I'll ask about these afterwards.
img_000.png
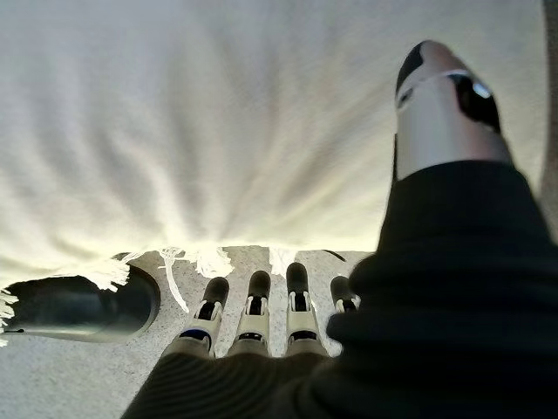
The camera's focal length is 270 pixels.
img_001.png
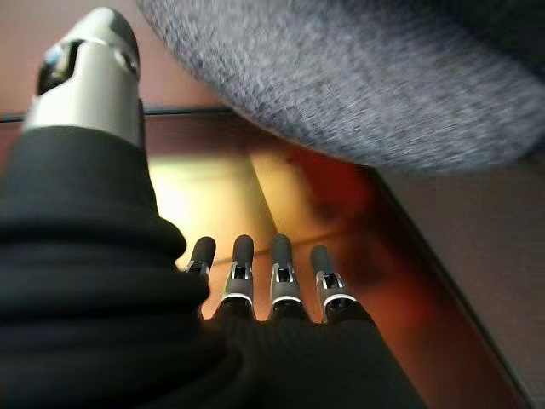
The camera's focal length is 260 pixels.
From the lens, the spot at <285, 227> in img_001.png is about 56.5 cm away.
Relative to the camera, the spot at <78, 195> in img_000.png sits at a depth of 19.4 cm.
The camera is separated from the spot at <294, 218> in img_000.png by 20.6 cm.
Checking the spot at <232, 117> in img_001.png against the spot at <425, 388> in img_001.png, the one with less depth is the spot at <425, 388> in img_001.png.
